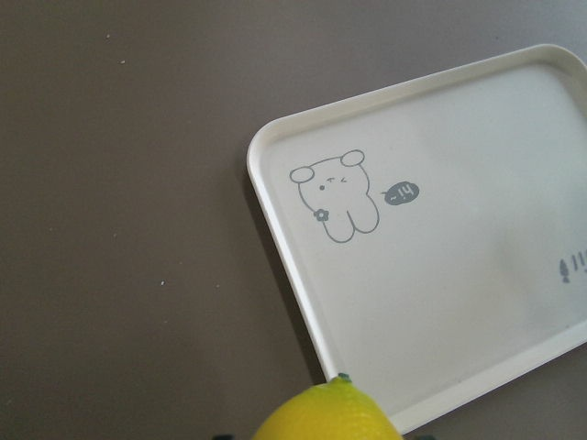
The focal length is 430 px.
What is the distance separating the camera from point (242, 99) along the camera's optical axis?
1.068 feet

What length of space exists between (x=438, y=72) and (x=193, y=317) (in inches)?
10.53

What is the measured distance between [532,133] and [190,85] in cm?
27.7

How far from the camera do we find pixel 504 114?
0.353m

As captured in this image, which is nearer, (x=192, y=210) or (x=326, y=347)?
(x=326, y=347)

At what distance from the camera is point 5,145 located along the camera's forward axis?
289 millimetres

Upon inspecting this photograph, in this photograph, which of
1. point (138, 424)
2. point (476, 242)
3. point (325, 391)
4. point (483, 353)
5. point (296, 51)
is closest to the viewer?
point (325, 391)

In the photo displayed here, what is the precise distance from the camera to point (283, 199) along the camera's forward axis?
0.992 ft

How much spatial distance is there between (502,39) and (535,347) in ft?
0.871

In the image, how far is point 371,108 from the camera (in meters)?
0.336

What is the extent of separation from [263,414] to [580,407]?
21.1cm

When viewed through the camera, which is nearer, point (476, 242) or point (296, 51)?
point (476, 242)

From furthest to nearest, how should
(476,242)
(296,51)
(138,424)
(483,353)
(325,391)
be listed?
(296,51)
(476,242)
(483,353)
(138,424)
(325,391)

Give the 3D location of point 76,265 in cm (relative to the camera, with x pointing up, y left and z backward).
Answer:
(-2.7, 13.8, -27.1)

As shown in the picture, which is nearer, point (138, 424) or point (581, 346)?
point (138, 424)

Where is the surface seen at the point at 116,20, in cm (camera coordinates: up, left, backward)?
(15.8, 13.8, -33.3)

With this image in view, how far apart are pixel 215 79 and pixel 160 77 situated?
0.134 feet

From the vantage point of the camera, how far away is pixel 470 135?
34.1 cm

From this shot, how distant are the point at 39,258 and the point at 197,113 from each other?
0.145m

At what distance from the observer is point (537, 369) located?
0.943ft

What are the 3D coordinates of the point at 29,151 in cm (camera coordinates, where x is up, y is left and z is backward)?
(4.8, 18.0, -29.0)

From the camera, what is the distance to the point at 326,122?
32.6 centimetres

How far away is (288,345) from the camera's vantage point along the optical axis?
0.894ft
